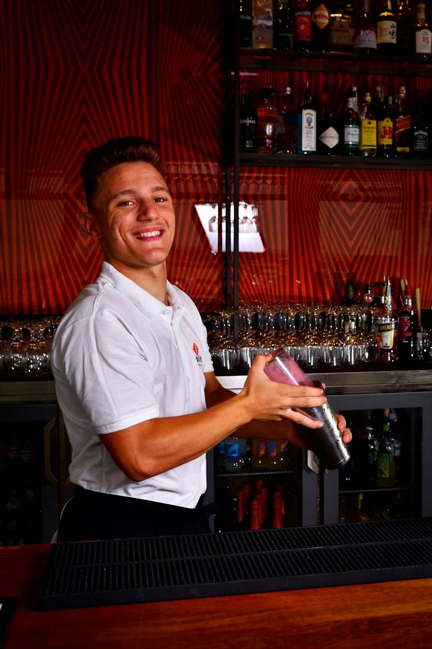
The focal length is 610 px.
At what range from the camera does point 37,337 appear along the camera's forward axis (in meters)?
2.73

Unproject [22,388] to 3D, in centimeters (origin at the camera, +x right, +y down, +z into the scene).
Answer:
(-77, 26, 240)

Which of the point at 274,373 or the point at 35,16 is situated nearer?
the point at 274,373

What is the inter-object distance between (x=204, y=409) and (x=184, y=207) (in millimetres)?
1932

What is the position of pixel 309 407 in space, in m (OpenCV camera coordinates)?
(0.18, 0.16, 1.15)

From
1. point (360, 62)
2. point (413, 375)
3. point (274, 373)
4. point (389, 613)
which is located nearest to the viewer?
point (389, 613)

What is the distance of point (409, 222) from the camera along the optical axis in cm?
341

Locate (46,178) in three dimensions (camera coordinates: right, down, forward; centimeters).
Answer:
(-87, -75, 311)

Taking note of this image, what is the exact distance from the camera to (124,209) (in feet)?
4.57

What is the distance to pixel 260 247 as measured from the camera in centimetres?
330

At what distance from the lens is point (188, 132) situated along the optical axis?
320cm

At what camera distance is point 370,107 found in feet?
10.5

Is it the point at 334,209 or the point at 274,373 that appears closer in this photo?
the point at 274,373

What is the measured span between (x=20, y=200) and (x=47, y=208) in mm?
138

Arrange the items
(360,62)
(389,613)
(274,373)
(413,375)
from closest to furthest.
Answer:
(389,613) → (274,373) → (413,375) → (360,62)

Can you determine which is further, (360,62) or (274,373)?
(360,62)

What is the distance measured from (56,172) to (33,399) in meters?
1.29

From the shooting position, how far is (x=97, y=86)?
10.2ft

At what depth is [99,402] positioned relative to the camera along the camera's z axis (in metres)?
1.16

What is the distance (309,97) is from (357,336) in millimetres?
1298

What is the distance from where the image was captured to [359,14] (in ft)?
10.5

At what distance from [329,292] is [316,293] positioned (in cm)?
8

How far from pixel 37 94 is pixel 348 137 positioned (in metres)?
1.58
